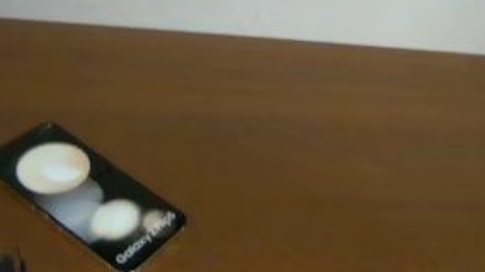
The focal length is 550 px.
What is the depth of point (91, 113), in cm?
51.9
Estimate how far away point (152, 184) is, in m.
0.47
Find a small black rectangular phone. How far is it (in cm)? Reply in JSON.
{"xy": [85, 194], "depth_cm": 43.6}
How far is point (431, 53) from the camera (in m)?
0.73
